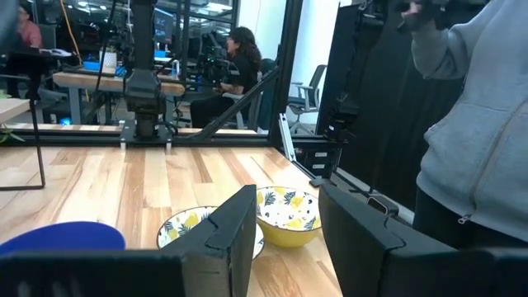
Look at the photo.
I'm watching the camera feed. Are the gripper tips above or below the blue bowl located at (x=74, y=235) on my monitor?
above
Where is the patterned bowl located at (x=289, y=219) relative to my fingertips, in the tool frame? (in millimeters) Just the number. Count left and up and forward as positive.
-27, -198, 274
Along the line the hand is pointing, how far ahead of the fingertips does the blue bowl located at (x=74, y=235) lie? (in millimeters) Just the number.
152
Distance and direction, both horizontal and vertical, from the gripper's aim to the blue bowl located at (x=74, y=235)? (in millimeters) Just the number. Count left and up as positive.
228, -137
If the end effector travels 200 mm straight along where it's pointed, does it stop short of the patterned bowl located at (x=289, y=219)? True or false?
true
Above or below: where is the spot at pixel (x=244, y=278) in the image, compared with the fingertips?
below
